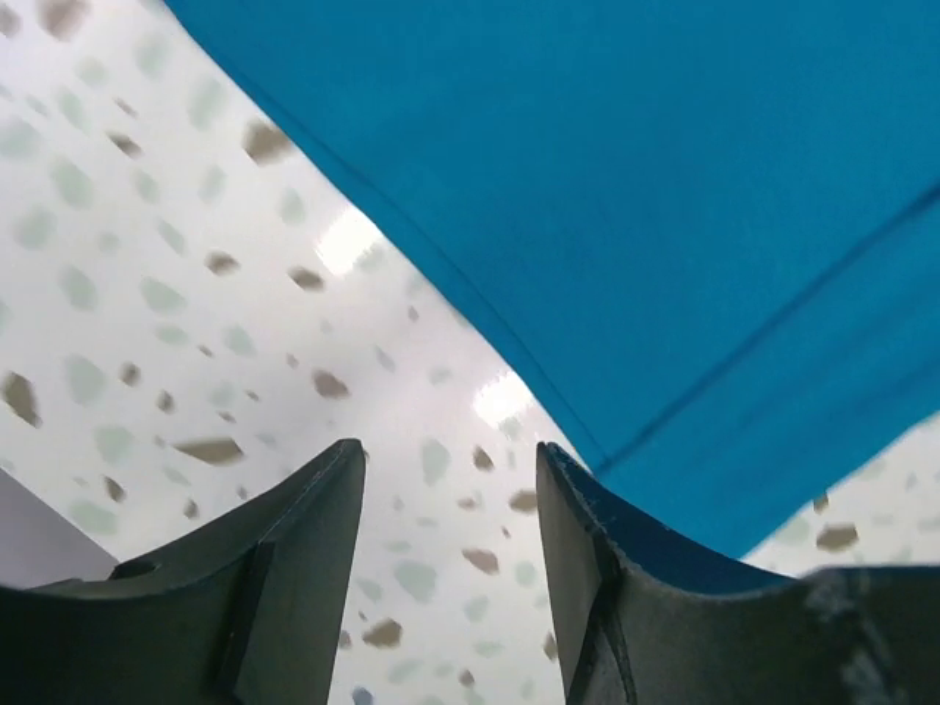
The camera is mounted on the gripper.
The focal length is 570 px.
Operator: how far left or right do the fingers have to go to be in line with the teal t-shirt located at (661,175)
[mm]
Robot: right 86
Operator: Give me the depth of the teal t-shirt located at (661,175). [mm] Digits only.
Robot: 240
